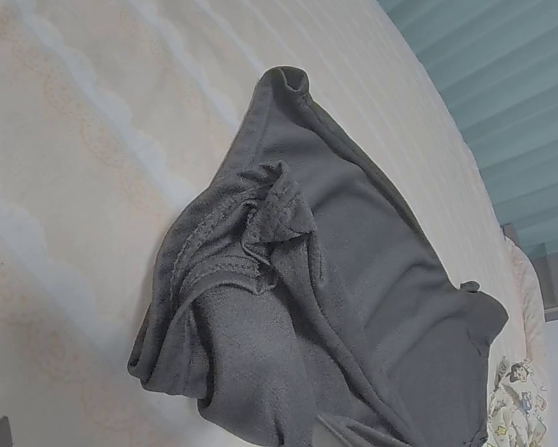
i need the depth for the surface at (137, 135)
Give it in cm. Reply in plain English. 15.3 centimetres from the camera.
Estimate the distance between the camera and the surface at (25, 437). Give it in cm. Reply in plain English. Around 7.4 centimetres.
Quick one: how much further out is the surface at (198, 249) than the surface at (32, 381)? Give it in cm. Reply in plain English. By about 6.4 centimetres.
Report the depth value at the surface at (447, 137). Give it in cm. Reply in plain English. I'd estimate 90.5 centimetres.
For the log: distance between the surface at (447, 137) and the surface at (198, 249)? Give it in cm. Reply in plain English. roughly 94.0 centimetres
